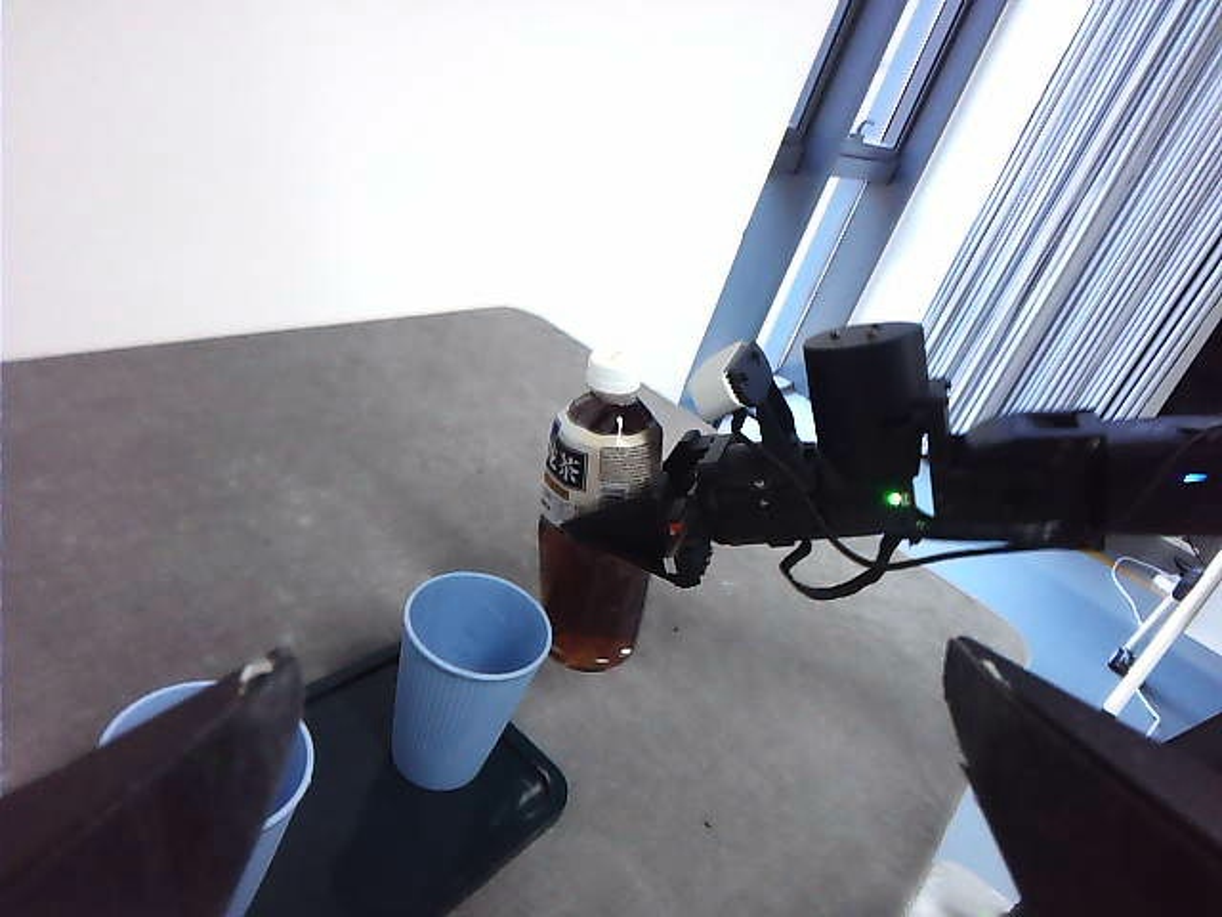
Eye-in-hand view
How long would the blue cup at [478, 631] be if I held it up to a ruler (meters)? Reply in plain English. I make the blue cup at [478, 631] about 0.128 meters.
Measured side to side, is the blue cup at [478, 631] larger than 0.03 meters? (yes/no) Yes.
